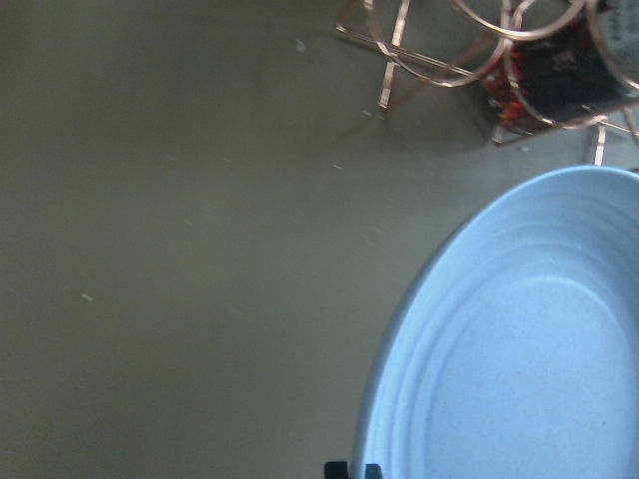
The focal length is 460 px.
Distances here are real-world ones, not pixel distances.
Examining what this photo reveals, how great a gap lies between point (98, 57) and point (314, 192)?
5.44 inches

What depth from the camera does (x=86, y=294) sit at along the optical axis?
9.51 inches

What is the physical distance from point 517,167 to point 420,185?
0.082 metres

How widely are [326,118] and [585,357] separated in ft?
0.618

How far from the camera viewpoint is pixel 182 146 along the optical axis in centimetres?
25.9

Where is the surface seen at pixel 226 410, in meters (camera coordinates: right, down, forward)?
(-0.052, 0.093, 0.256)

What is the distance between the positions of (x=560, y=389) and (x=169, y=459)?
199 millimetres

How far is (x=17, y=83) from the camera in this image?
241 mm

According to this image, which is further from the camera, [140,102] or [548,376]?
[140,102]

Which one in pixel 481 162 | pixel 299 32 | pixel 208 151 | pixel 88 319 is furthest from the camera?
pixel 481 162

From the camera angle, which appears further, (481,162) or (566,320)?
(481,162)

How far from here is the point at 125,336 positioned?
9.67 inches

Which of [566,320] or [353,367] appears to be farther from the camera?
[353,367]

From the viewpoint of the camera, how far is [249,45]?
0.901 feet

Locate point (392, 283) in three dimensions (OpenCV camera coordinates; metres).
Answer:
(0.045, 0.026, 0.286)

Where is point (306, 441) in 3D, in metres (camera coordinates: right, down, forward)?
(-0.008, 0.114, 0.266)

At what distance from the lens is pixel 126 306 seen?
0.246m

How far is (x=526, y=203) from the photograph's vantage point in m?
0.187

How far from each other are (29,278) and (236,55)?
0.543 feet

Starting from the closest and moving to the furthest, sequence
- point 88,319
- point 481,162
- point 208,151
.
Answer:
point 88,319, point 208,151, point 481,162

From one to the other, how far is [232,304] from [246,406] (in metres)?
0.057

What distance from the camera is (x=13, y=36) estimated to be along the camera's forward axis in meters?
0.241

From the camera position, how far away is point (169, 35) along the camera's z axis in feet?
0.861
